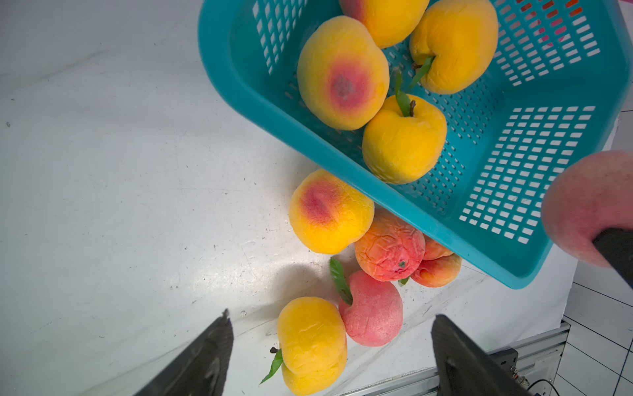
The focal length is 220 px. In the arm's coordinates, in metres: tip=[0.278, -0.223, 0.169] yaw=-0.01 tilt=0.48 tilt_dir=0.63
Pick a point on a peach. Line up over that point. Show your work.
Peach: at (344, 66)
Spot straight below the gripper: (268, 222)
Gap right in the image ≈ 0.046 m
Gap up in the image ≈ 0.121 m
Image right, in the arm's axes = (cos(yaw), sin(yaw)) = (cos(-0.01), sin(-0.01)) = (1.000, -0.010)
Image up, in the arm's axes = (-sin(yaw), cos(yaw)) = (0.010, 1.000)
Move = gap right * image right + gap up * image up = 0.046 * (1.000, -0.010) + 0.121 * (0.010, 1.000) = (0.047, 0.121) m
New position = tip + move = (0.278, -0.223) + (0.047, 0.121) = (0.325, -0.102) m
Distance to move = sqrt(0.047^2 + 0.121^2) = 0.130 m
Lined up already (within 0.02 m)? 0.130 >= 0.02, so no
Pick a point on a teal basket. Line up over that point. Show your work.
Teal basket: at (532, 117)
Spot straight below the gripper: (268, 222)
Gap right in the image ≈ 0.327 m
Gap up in the image ≈ 0.107 m
Image right, in the arm's axes = (cos(yaw), sin(yaw)) = (cos(-0.01), sin(-0.01)) = (1.000, -0.010)
Image up, in the arm's axes = (-sin(yaw), cos(yaw)) = (0.010, 1.000)
Move = gap right * image right + gap up * image up = 0.327 * (1.000, -0.010) + 0.107 * (0.010, 1.000) = (0.328, 0.104) m
New position = tip + move = (0.278, -0.223) + (0.328, 0.104) = (0.606, -0.119) m
Distance to move = sqrt(0.328^2 + 0.104^2) = 0.344 m
Lined up already (within 0.02 m)? 0.344 >= 0.02, so no
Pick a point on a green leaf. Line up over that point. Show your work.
Green leaf: at (335, 264)
Spot straight below the gripper: (268, 222)
Gap right in the image ≈ 0.074 m
Gap up in the image ≈ -0.055 m
Image right, in the arm's axes = (cos(yaw), sin(yaw)) = (cos(-0.01), sin(-0.01)) = (1.000, -0.010)
Image up, in the arm's axes = (-sin(yaw), cos(yaw)) = (0.010, 1.000)
Move = gap right * image right + gap up * image up = 0.074 * (1.000, -0.010) + (-0.055) * (0.010, 1.000) = (0.073, -0.056) m
New position = tip + move = (0.278, -0.223) + (0.073, -0.056) = (0.351, -0.279) m
Distance to move = sqrt(0.073^2 + (-0.056)^2) = 0.092 m
Lined up already (within 0.02 m)? 0.092 >= 0.02, so no
